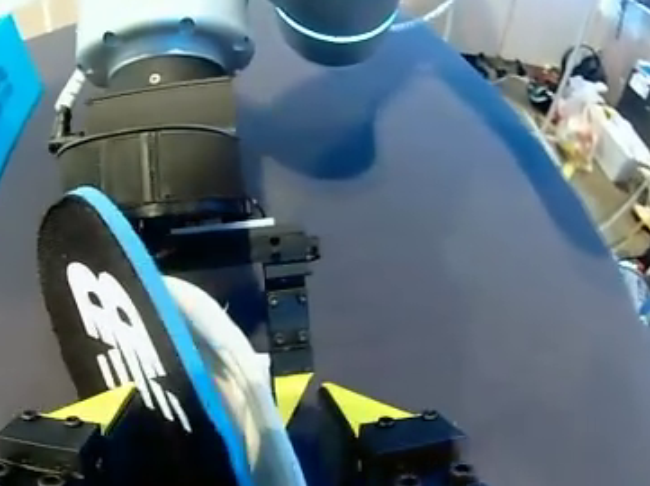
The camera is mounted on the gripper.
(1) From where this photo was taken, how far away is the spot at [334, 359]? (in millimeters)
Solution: Roughly 240 mm.
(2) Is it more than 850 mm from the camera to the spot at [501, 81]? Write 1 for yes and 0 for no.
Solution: 1
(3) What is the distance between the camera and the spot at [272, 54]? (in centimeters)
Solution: Roughly 46.8 cm.
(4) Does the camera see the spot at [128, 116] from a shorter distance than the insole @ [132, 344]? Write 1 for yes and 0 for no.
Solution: 0
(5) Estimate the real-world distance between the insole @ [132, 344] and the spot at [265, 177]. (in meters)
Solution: Roughly 0.249 m.
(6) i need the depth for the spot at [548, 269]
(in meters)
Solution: Roughly 0.301 m.
